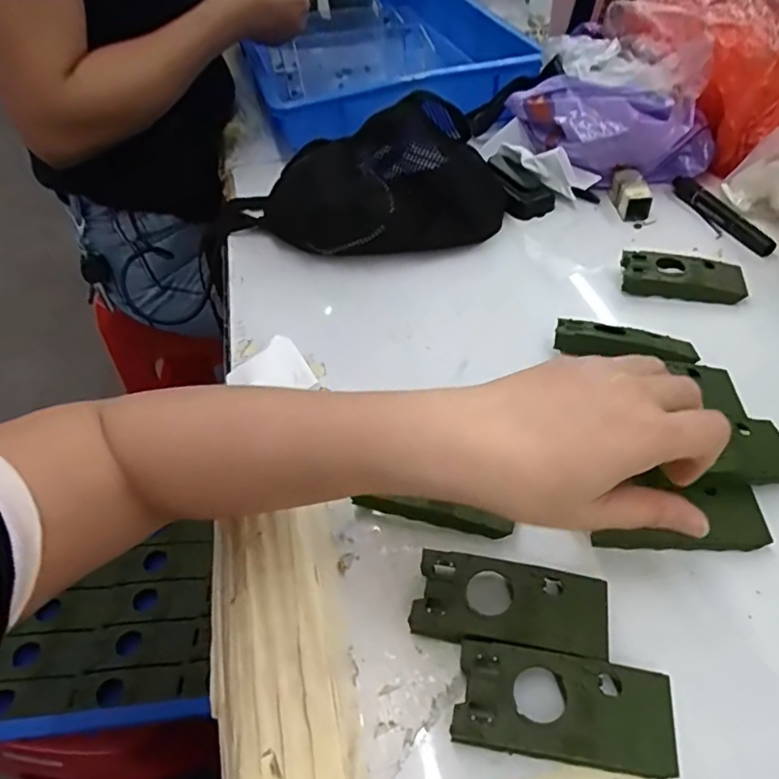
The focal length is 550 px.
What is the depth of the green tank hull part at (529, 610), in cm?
30.6
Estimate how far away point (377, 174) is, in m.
0.497
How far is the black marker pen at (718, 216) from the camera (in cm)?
56.4
